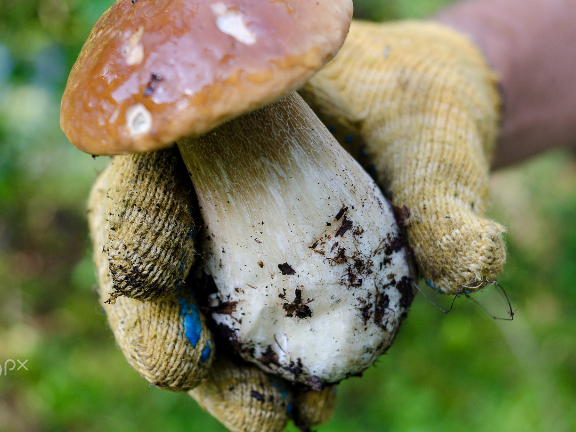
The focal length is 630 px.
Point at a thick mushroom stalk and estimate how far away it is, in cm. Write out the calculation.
Pixel: (296, 246)
Edge pixels: (246, 115), (348, 375)
Span in the image = √((348 - 246)² + (375 - 115)²) = 279 px
Physical span ≈ 9.4 cm
Depth = focal length · physical span / span in the image = 630 · 9.4 / 279 = 21.2 cm
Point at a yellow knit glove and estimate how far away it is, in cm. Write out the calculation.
Pixel: (421, 139)
Edge pixels: (376, 23), (480, 283)
Span in the image = √((480 - 376)² + (283 - 23)²) = 280 px
Physical span ≈ 10.8 cm
Depth = focal length · physical span / span in the image = 630 · 10.8 / 280 = 24.3 cm
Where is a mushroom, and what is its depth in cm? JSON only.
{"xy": [251, 155], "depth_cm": 20.1}
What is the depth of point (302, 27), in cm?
16.4
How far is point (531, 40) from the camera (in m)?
0.313
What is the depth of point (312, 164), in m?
0.206
